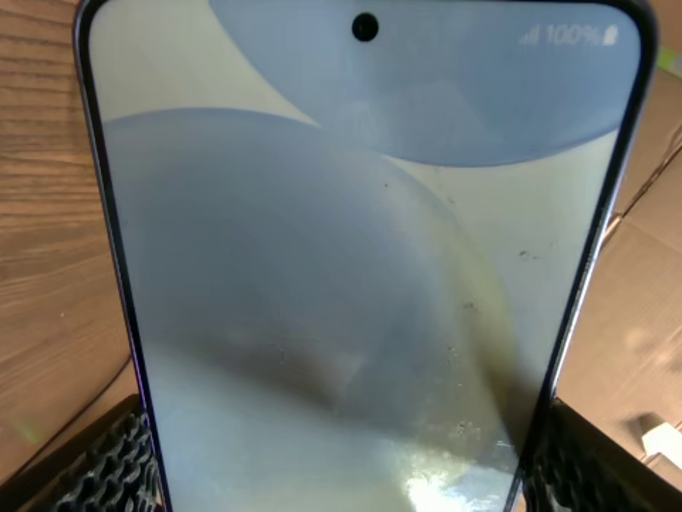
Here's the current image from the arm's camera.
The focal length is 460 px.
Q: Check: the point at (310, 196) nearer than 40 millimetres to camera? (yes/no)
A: No.
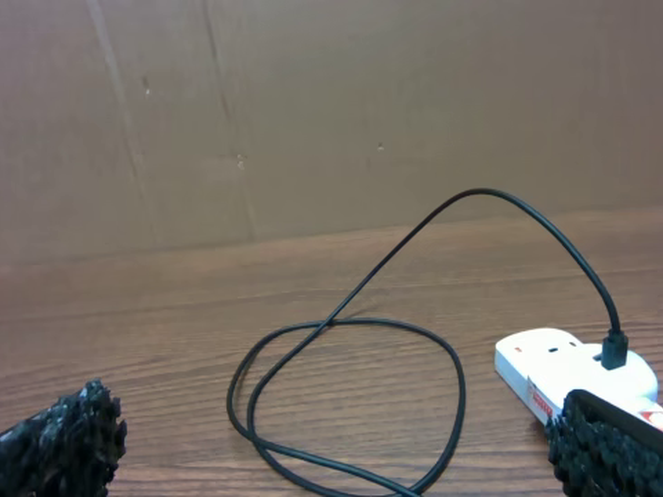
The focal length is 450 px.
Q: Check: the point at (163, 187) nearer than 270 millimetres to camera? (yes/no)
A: No.
